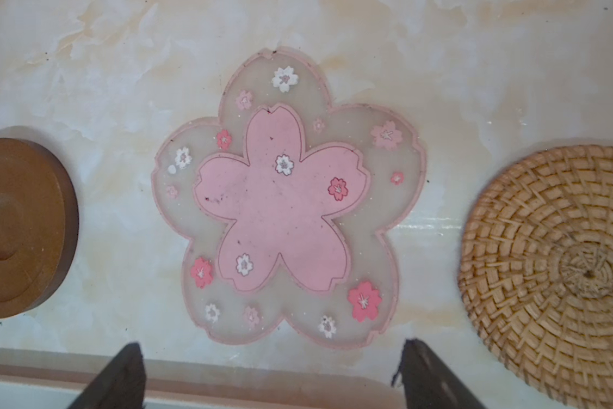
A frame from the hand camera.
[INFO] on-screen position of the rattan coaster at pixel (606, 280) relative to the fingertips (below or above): above
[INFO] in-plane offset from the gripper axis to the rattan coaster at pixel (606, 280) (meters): right: 0.148; down: 0.031
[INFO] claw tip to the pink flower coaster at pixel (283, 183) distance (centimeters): 11.5
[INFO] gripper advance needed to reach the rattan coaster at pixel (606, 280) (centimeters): 5.6
